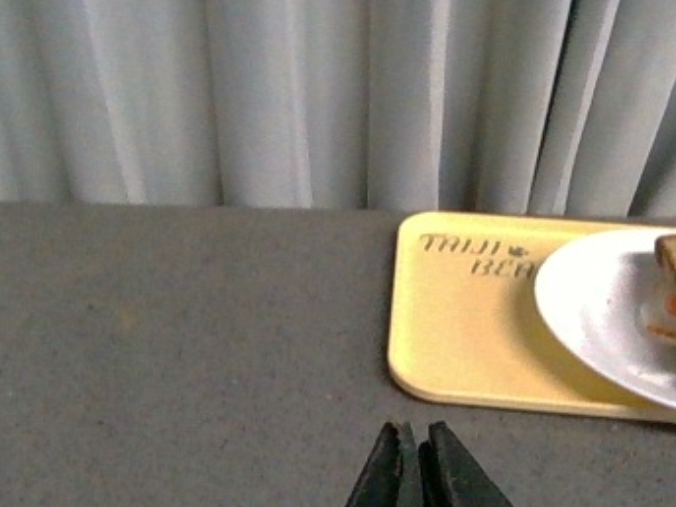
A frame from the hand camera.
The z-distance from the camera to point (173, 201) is 72.5 cm.
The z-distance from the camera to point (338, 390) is 48.8 cm.
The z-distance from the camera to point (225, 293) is 58.8 cm.
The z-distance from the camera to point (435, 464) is 8.8 cm.
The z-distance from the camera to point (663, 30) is 58.8 cm.
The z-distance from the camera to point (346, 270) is 61.9 cm.
